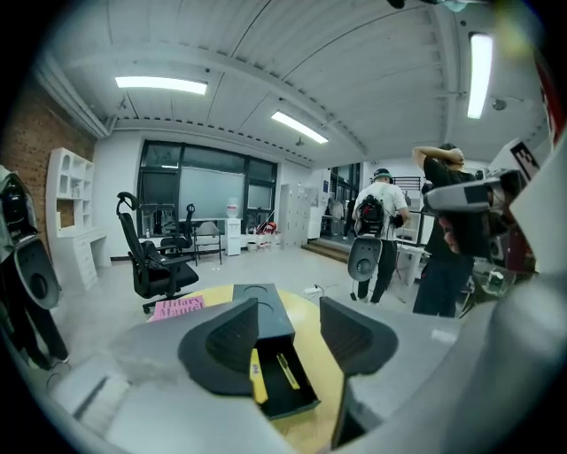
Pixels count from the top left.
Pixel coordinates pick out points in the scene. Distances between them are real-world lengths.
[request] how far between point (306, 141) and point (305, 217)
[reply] Around 201.7 cm
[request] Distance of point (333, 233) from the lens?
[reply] Around 483.8 cm
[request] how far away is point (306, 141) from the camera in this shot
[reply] Around 288.7 cm
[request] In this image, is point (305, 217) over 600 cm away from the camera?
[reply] No
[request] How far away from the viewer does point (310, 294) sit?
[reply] Around 166.2 cm
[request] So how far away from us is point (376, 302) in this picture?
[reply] Around 131.4 cm
